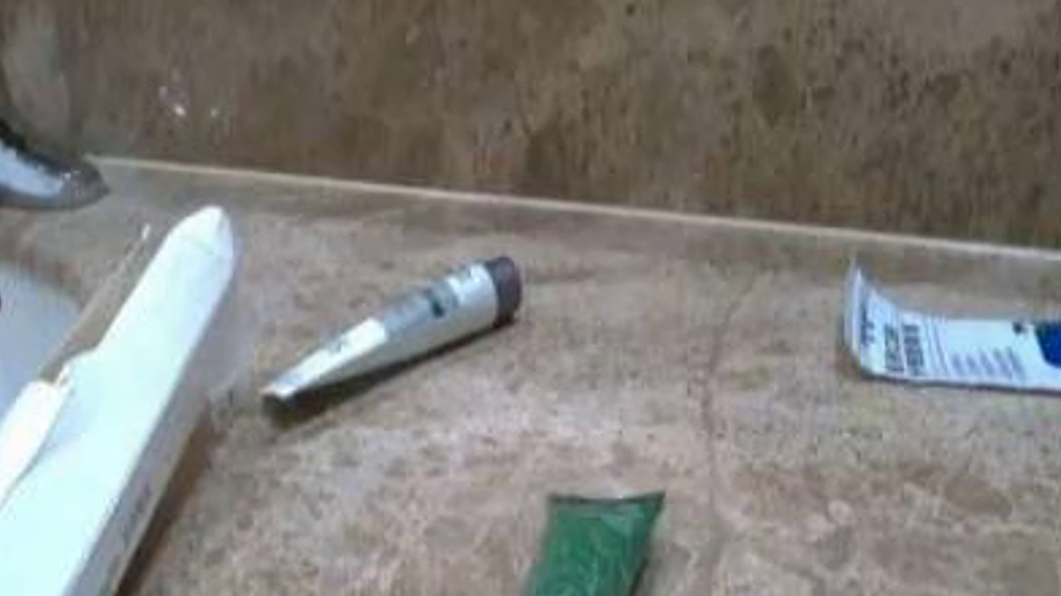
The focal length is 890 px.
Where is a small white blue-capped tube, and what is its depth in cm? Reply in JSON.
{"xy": [1040, 339], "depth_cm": 35.4}
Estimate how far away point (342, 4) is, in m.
0.533
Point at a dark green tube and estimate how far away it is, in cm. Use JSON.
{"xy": [575, 591], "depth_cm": 23.1}
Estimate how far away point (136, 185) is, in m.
0.600
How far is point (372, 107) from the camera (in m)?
0.546
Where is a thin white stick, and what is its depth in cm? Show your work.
Location: (393, 334)
Edge pixels: (272, 399), (517, 277)
Size in pixels = sqrt((517 - 272)^2 + (399 - 277)^2) = 274 px
Real size ≈ 11.6 cm
Distance = focal length * real size / size in pixels = 890 * 11.6 / 274 = 37.7 cm
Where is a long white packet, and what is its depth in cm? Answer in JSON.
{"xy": [52, 488], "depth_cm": 24.3}
